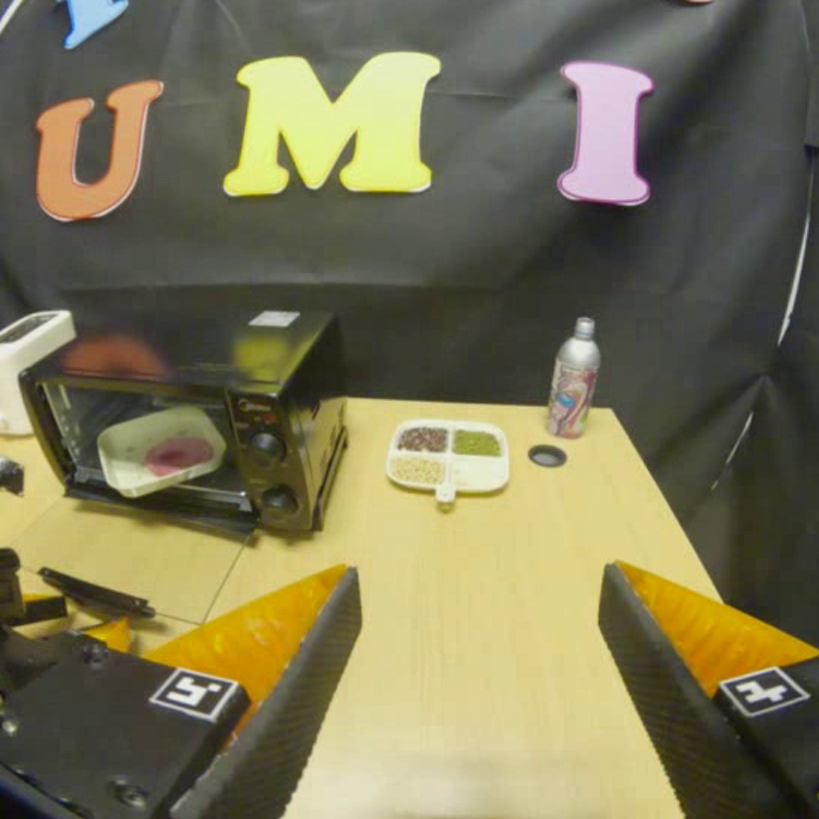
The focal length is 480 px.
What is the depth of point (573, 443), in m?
0.688
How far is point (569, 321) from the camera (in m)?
0.795
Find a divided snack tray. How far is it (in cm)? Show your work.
Pixel: (425, 470)
Edges: (386, 461), (507, 461)
Span in the image = 507 - 386 = 121 px
Real span ≈ 15.6 cm
Depth = focal length × real span / span in the image = 480 × 15.6 / 121 = 61.9 cm
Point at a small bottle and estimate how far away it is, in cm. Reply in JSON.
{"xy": [578, 360], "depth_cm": 64.5}
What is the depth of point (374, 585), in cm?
41.5
